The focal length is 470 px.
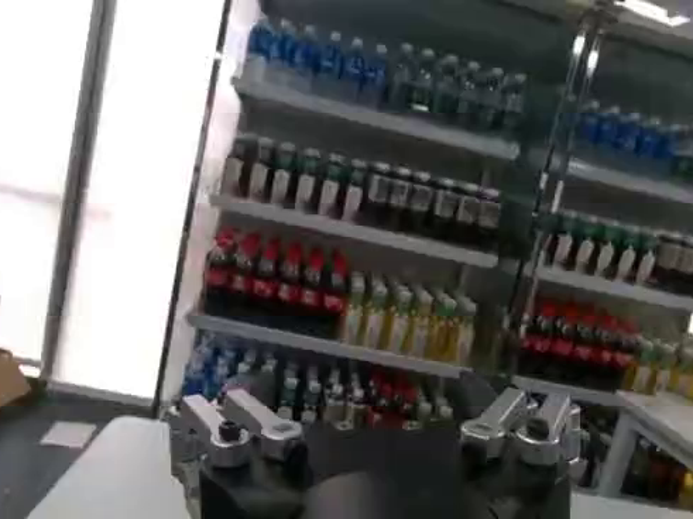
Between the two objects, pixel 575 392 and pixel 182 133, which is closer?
pixel 575 392

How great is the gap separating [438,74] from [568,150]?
45.0 cm

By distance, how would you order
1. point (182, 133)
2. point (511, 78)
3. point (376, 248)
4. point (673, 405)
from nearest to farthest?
1. point (673, 405)
2. point (511, 78)
3. point (376, 248)
4. point (182, 133)

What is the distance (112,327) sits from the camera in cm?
197.3

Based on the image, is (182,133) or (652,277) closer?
(652,277)

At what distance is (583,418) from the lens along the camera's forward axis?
5.266 ft

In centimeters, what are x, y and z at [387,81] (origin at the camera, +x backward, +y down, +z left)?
(-143.4, -54.6, -12.5)

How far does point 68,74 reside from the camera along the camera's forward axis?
1.88 meters

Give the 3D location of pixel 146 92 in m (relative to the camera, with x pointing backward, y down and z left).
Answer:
(-1.889, -0.681, 0.818)

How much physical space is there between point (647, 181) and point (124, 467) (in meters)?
1.66

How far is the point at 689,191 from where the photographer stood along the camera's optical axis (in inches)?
63.26

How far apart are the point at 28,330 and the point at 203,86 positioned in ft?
4.22

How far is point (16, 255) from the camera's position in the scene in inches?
76.50

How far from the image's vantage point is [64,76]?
1.88 meters

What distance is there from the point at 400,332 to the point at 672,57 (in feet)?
4.10

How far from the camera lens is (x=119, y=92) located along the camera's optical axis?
188.9 cm

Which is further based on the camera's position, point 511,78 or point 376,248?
point 376,248

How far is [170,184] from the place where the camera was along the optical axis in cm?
193.0

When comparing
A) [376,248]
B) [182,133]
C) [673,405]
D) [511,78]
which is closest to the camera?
[673,405]

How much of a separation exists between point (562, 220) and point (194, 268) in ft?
3.78

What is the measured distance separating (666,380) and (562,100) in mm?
978

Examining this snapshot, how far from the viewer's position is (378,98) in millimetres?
1453

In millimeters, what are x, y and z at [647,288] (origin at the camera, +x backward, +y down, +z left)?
(-1520, 95, -981)
